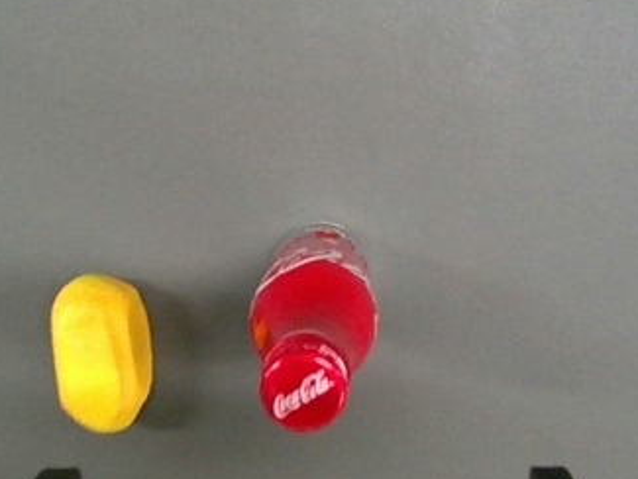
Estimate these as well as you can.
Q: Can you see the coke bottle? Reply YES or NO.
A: YES
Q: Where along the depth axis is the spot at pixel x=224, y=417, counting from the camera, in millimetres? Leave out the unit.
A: 423
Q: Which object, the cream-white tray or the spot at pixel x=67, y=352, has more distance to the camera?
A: not in this picture
